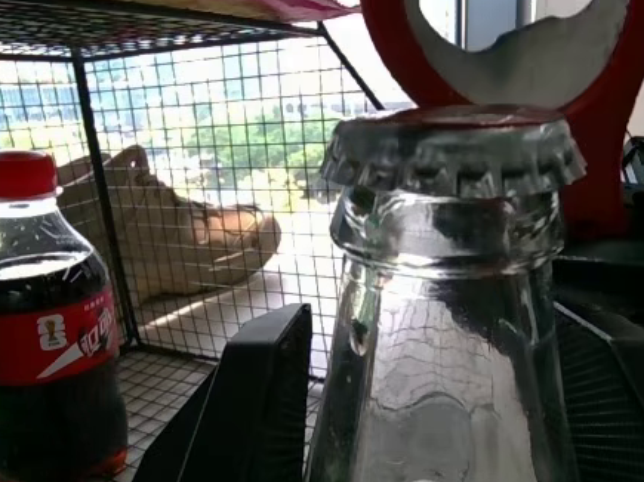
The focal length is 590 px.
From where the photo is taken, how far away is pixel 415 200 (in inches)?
2.87

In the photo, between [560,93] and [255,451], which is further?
[560,93]

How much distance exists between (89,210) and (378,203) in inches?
14.46

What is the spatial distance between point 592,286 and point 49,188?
0.720 ft

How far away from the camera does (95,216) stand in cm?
40.8

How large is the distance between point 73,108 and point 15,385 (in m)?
0.208

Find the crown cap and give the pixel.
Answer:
[452, 150]

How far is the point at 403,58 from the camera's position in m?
0.091

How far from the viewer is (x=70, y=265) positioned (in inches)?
10.02

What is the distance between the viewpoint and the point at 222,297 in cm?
51.5

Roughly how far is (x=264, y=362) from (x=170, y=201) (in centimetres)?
42.0

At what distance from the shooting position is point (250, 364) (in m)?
0.079

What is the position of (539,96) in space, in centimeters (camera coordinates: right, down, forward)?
(3.4, -2.3, 9.1)

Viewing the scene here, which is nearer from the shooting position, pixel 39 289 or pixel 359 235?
pixel 359 235

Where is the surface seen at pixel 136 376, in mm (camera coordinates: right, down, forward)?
(-119, 88, 382)

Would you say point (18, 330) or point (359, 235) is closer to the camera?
point (359, 235)

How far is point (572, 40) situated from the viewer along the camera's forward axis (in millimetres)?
90

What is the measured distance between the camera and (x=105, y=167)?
0.414m
